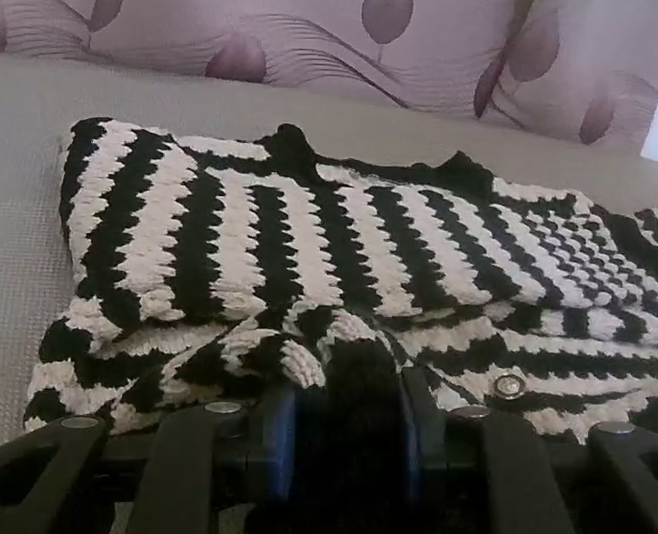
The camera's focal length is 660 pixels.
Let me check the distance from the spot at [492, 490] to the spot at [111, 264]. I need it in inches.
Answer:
10.1 in
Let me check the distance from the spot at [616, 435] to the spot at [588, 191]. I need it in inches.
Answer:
22.6 in
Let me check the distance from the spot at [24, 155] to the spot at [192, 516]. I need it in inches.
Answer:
15.7 in
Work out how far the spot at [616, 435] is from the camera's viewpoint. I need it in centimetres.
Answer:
9.1 cm
